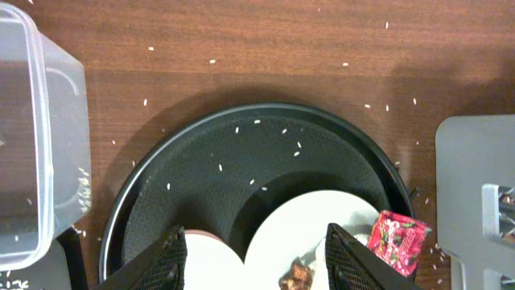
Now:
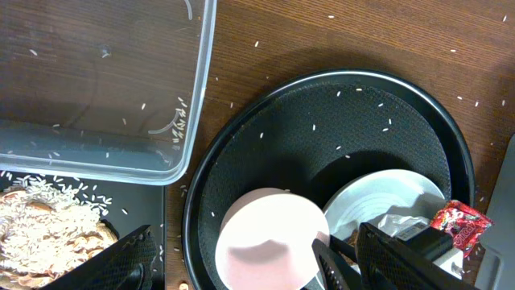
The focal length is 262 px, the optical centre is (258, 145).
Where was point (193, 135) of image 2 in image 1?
[49, 210]
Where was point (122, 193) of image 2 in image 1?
[38, 273]
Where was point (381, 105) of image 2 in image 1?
[284, 131]
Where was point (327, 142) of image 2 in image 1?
[238, 179]
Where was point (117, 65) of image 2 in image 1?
[13, 150]
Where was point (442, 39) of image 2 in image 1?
[331, 57]
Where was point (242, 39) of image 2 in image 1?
[131, 100]
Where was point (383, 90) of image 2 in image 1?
[283, 116]
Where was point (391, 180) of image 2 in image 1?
[316, 202]
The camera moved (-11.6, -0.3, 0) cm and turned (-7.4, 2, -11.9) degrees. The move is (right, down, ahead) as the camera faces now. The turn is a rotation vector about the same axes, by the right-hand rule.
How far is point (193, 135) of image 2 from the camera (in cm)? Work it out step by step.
Match in image 1: (49, 210)
Lens distortion: small
Without the rotation = (49, 210) rotated by (7.4, -2, 11.9) degrees = (31, 131)
Shift in x = 31 − 193 = -162 px
Pixels from centre = 31 − 258 = -227 px
Depth = (focal length × move right − pixels from centre × move ahead) / shift = (262 × (-11.6) − (-227) × 0) / (-162) = (-3039.2 − 0) / (-162) = -3039.2 / (-162) = 18.8 cm
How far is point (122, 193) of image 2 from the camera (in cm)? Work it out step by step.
Match in image 1: (38, 273)
Lens distortion: small
Without the rotation = (38, 273) rotated by (7.4, -2, 11.9) degrees = (14, 189)
Shift in x = 14 − 122 = -108 px
Pixels from centre = 14 − 258 = -244 px
Depth = (focal length × move right − pixels from centre × move ahead) / shift = (262 × (-11.6) − (-244) × 0) / (-108) = (-3039.2 − 0) / (-108) = -3039.2 / (-108) = 28.1 cm
